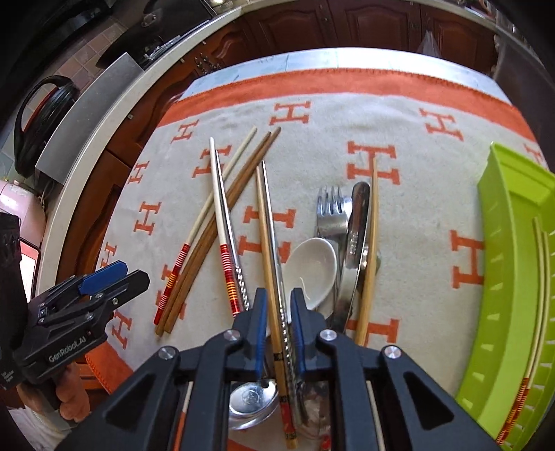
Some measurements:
**Question:** If you measured from the camera, would the bamboo chopstick near (266,243) or the white spoon near (312,269) be closer?
**Answer:** The white spoon.

**Question:** Estimate depth: pixel (185,326). Round it.
**Answer:** 0.17 metres.

**Question:** Does the camera see pixel (297,68) from a shorter distance than pixel (456,219)? Write 1 for yes and 0 for no.
**Answer:** 0

**Question:** Give an estimate of the distance between the bamboo chopstick near (266,243) and the white spoon near (312,269). Round it.
**Answer:** 0.05 metres.

**Question:** Let me know the depth of pixel (344,159). Round it.
**Answer:** 0.17 metres.

